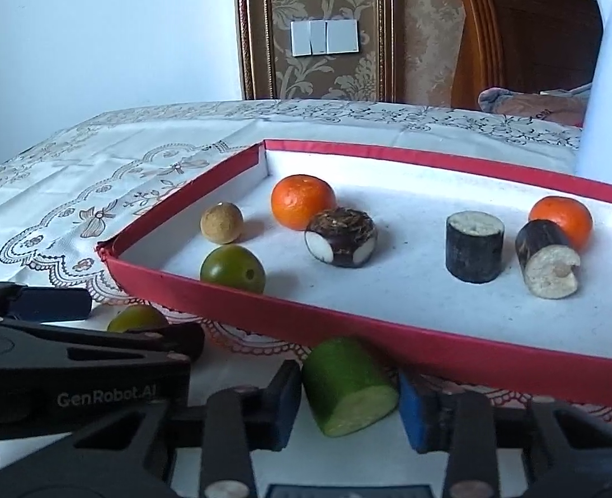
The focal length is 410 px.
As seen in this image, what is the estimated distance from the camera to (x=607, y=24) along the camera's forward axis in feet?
0.880

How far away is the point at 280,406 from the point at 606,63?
1.294 feet

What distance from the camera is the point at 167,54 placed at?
0.911 metres

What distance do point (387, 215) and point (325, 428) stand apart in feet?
0.616

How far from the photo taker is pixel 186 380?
5.04 inches

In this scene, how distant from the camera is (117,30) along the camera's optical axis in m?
0.860

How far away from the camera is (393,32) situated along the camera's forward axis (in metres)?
0.994

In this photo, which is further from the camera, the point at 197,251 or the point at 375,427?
the point at 197,251

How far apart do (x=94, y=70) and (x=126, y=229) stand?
35.56 inches

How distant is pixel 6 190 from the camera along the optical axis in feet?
1.519

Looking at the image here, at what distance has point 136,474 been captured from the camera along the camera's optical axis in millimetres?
57

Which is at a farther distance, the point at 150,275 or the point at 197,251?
the point at 197,251

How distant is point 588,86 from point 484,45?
516mm

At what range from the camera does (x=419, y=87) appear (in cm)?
114.4

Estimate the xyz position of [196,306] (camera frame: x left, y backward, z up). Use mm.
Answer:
(56, -206, -28)

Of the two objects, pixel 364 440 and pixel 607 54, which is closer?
pixel 364 440

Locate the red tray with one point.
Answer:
[418, 349]

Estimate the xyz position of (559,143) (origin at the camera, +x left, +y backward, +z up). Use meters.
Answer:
(-0.316, -0.445, 0.138)
